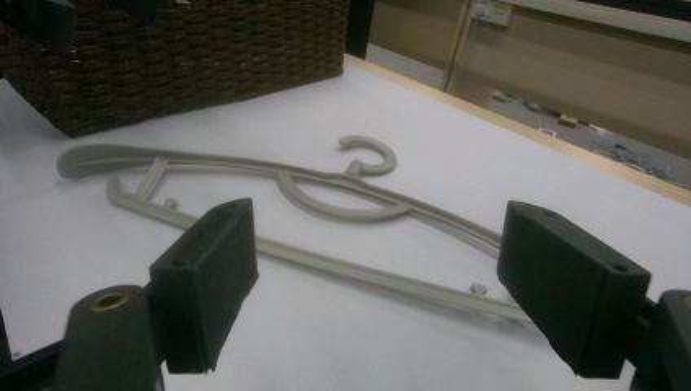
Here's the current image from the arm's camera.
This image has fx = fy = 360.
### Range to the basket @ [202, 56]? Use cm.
39.0 centimeters

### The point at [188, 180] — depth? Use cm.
30.6 centimeters

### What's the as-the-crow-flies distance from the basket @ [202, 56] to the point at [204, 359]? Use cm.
39.3 centimeters

